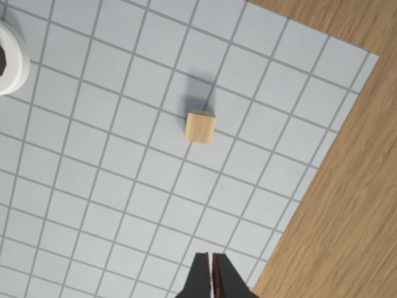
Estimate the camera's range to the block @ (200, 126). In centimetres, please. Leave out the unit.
36
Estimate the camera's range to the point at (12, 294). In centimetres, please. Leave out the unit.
46
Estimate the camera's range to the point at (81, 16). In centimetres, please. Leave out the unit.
35
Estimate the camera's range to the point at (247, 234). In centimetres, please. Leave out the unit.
44
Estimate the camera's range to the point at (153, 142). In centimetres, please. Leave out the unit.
40
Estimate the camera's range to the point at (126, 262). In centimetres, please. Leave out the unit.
45
